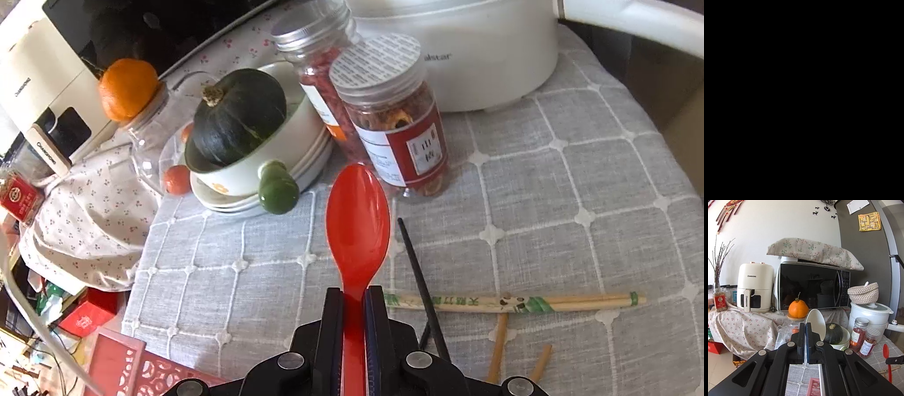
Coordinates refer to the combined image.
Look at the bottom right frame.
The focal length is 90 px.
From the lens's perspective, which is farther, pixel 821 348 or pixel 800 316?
pixel 800 316

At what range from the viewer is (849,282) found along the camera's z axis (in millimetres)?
581

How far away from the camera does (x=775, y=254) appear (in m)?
0.360

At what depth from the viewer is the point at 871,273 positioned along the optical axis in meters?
0.564

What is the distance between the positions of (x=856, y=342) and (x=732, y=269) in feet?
3.248

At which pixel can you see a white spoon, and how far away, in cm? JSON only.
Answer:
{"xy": [817, 322], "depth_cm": 18.4}

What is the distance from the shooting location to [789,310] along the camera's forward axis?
0.367m

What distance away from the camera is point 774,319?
1.580 ft

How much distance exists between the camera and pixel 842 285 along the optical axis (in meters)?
0.560

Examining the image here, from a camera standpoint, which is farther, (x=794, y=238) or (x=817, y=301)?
(x=817, y=301)

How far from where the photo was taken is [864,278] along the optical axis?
25.18 inches

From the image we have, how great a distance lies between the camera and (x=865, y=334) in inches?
10.73

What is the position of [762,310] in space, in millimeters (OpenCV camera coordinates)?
(-253, 72, 489)

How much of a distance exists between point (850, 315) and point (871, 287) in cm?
17.8

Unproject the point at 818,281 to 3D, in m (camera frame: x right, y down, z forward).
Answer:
(0.069, -0.094, 0.513)

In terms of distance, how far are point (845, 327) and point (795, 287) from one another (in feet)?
1.590

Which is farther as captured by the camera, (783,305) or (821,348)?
(783,305)

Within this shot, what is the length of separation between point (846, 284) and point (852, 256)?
0.660 ft
